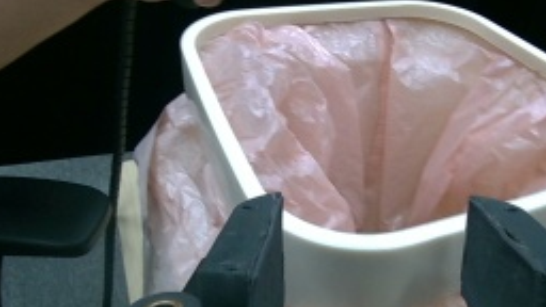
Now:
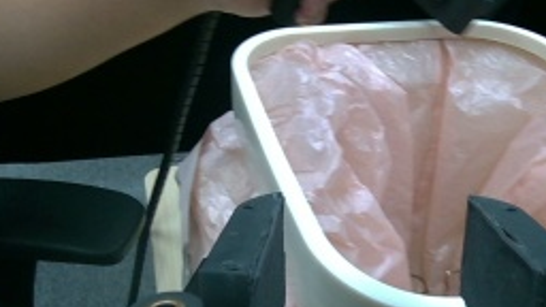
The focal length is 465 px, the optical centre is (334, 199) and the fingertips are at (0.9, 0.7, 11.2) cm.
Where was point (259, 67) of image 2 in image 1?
[208, 47]
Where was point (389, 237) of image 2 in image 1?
[333, 199]
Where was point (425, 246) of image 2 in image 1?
[379, 216]
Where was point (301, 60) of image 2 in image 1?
[248, 40]
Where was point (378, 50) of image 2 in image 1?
[324, 30]
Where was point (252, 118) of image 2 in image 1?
[201, 95]
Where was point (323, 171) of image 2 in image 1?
[264, 135]
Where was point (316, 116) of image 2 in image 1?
[257, 86]
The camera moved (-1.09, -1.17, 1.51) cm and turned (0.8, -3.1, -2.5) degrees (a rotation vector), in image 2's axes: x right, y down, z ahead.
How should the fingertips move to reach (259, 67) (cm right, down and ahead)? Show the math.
Match in image 1: (208, 47)
Lens distortion: small
Corrected for the turn = (208, 47) rotated by (-0.8, 3.1, 2.5) degrees = (242, 51)
Parallax in x = 242 - 259 = -17 px
Pixels from centre = 242 - 334 = -92 px
Depth = (focal length * move right - pixels from centre * move ahead) / parallax = (465 * (-1.09) - (-92) * 1.51) / (-17) = (-506.85 - (-138.92)) / (-17) = -367.93 / (-17) = 21.6 cm
Right of the camera = (x - centre x) * depth / focal length = (259 - 334) * 21.6 / 465 = -3.5 cm
Down from the camera = (y - centre y) * depth / focal length = (67 - 199) * 21.6 / 465 = -6.1 cm
Offset = (right, down, depth) - fingertips = (-3.5, -6.1, 21.6) - (0.9, 0.7, 11.2) = (-4.4, -6.8, 10.4) cm
Between the fingers? no
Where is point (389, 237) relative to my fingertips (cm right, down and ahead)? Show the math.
Match in image 1: (333, 199)
Lens distortion: small
Corrected for the turn = (333, 199) rotated by (-0.8, 3.1, 2.5) degrees = (358, 206)
Parallax in x = 358 - 389 = -31 px
Pixels from centre = 358 - 334 = 24 px
Depth = (focal length * move right - pixels from centre * move ahead) / parallax = (465 * (-1.09) - 24 * 1.51) / (-31) = (-506.85 - 36.24) / (-31) = -543.09 / (-31) = 17.5 cm
Right of the camera = (x - centre x) * depth / focal length = (389 - 334) * 17.5 / 465 = 2.1 cm
Down from the camera = (y - centre y) * depth / focal length = (237 - 199) * 17.5 / 465 = 1.4 cm
Offset = (right, down, depth) - fingertips = (2.1, 1.4, 17.5) - (0.9, 0.7, 11.2) = (1.2, 0.7, 6.3) cm
Between the fingers? no
